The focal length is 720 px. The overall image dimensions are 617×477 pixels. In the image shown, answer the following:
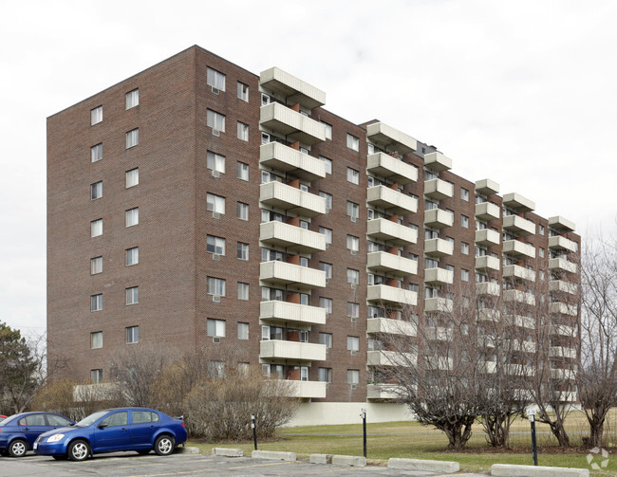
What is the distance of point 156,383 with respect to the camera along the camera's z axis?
31422mm

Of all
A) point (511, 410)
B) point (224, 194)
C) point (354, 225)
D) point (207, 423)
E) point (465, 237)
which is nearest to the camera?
point (511, 410)

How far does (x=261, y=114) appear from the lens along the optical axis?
45312mm

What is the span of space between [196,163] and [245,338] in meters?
10.6

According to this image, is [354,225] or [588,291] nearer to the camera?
[588,291]

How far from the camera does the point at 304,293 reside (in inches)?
1870

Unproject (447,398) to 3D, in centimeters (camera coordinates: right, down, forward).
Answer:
(384, 443, 1995)

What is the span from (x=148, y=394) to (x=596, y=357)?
19.2m

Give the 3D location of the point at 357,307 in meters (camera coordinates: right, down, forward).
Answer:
(3.54, 5.02, 52.28)

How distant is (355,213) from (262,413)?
27470 mm

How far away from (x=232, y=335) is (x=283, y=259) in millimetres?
6950

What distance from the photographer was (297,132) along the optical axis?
47062 mm

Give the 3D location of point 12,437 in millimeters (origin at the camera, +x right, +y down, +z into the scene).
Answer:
(-9562, 6446, 23344)

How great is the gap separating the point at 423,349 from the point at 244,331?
73.6 ft

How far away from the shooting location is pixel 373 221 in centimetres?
5341

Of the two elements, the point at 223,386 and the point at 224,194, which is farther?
the point at 224,194

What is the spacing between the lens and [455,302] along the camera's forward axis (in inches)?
955

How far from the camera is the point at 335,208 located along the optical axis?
51.2m

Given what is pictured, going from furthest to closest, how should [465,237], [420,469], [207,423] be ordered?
[465,237] > [207,423] > [420,469]

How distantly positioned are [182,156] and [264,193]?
5696 millimetres

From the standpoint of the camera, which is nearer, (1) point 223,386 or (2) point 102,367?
(1) point 223,386

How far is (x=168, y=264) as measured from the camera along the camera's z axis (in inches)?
1618

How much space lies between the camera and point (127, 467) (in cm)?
1816
